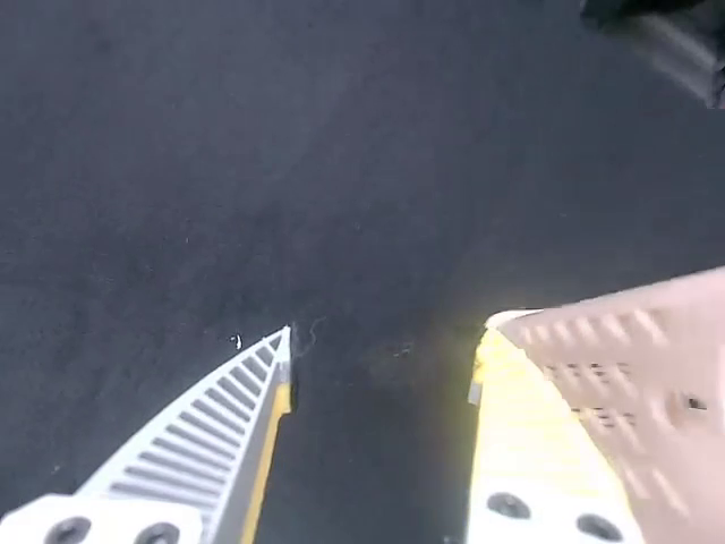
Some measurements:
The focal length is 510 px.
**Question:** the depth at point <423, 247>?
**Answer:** 27.4 centimeters

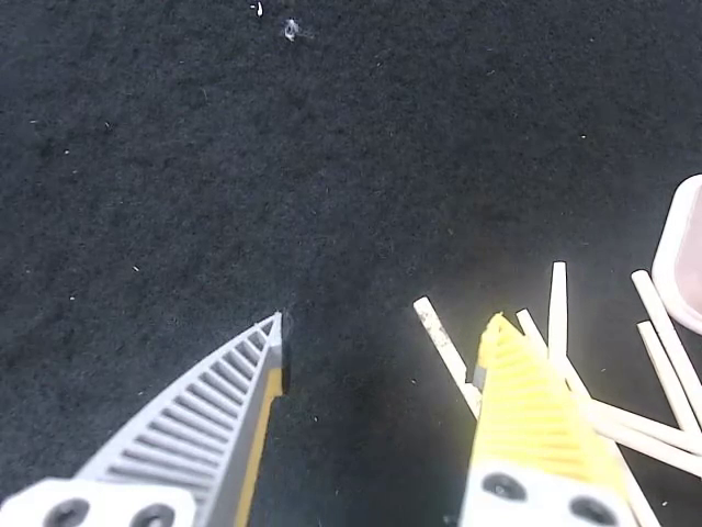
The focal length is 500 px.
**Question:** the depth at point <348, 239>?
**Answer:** 18.8 centimeters

